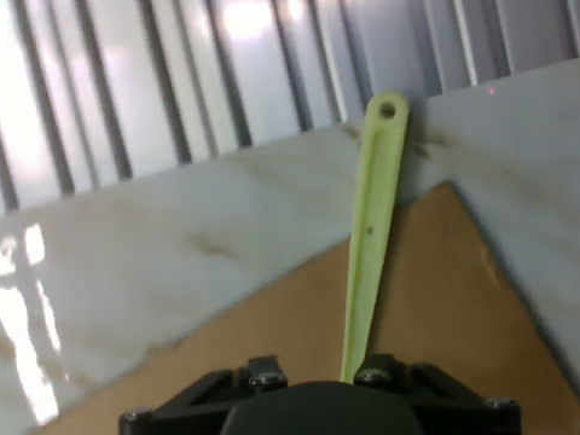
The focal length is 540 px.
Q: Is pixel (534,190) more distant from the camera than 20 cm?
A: yes
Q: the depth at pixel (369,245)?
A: around 32.8 cm
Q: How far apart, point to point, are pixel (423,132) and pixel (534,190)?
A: around 7.5 cm
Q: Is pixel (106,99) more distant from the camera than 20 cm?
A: yes
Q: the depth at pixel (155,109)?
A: around 35.4 cm
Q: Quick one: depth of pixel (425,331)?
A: around 33.2 cm
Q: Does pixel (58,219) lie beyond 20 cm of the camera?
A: yes
